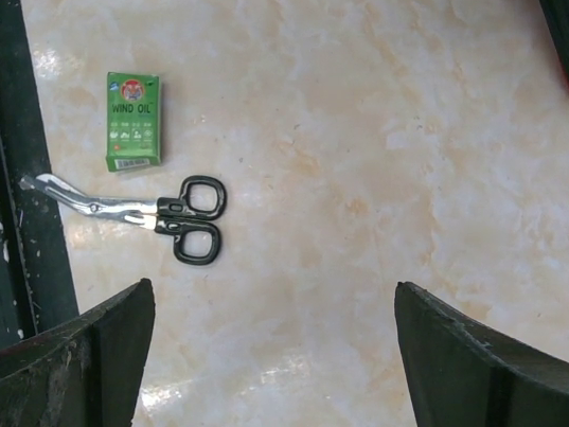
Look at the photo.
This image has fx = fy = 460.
The image puts the spot at x=192, y=331 at a depth of 322 mm.
Straight-line distance, the spot at x=66, y=315 to the spot at x=192, y=331: 91 mm.
Between the spot at x=355, y=232 and the spot at x=70, y=29, the distance is 251 mm.
